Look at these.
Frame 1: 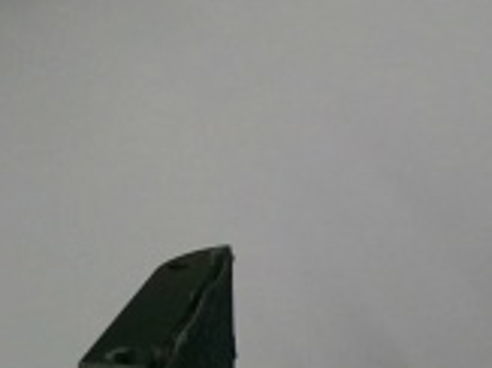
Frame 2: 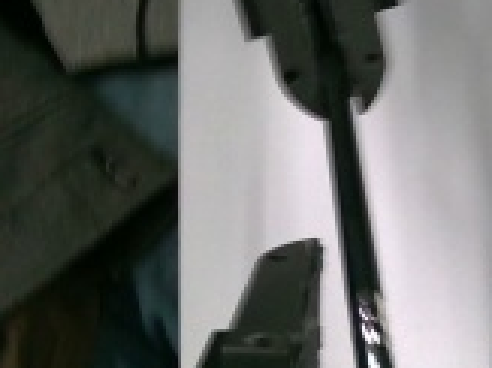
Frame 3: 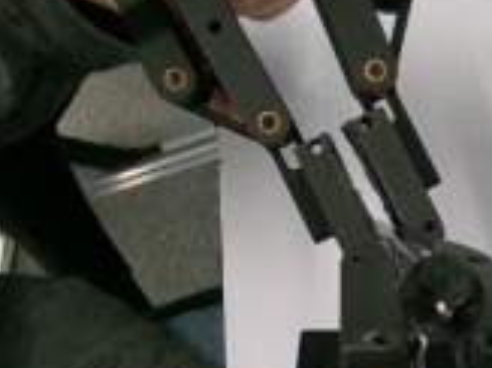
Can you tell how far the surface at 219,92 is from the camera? 16.4 centimeters.
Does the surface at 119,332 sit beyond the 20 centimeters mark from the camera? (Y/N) Y.
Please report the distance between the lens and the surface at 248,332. 26.6 centimeters.
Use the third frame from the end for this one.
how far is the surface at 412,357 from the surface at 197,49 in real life 17.4 centimeters.
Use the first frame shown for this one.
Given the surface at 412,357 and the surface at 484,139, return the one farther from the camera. The surface at 484,139.
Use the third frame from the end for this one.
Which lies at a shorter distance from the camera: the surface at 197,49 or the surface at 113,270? The surface at 113,270.
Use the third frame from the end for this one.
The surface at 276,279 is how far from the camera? 21.2 centimeters.
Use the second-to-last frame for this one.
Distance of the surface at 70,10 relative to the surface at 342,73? 92.1 centimeters.
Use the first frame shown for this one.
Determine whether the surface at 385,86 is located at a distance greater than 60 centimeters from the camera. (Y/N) N.
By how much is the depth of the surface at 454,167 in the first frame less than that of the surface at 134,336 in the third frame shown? 12.4 centimeters.
